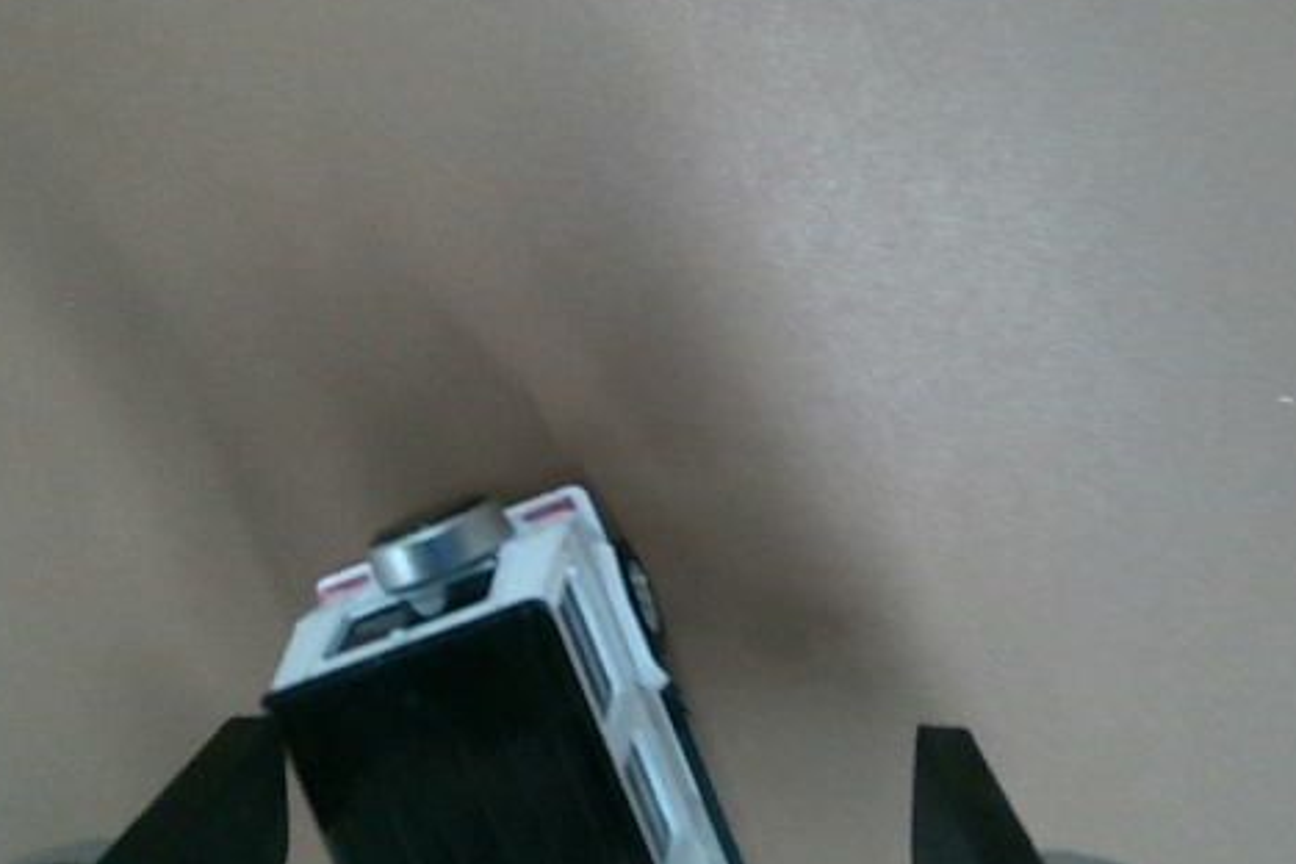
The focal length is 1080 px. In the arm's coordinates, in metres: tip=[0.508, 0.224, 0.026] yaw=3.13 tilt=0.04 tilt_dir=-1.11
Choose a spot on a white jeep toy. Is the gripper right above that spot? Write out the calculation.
White jeep toy: pixel (513, 801)
Going straight down, the gripper lands at: (609, 751)
Error right in the image ≈ -0.011 m
Error up in the image ≈ 0.005 m (as if seen from straight overhead; perspective puts the point's pixel below the landing spot)
Image right, in the arm's axes = (cos(yaw), sin(yaw)) = (cos(3.13), sin(3.13)) = (-1.000, 0.012)
Image up, in the arm's axes = (-sin(yaw), cos(yaw)) = (-0.012, -1.000)
Move = error right · image right + error up · image up = -0.011 · (-1.000, 0.012) + 0.005 · (-0.012, -1.000) = (0.011, -0.005) m
New position = tip + move = (0.508, 0.224) + (0.011, -0.005) = (0.519, 0.219) m
Length of the move = √(0.011² + (-0.005)²) = 0.012 m
Lined up (within 0.02 m)? 0.012 < 0.02, so yes
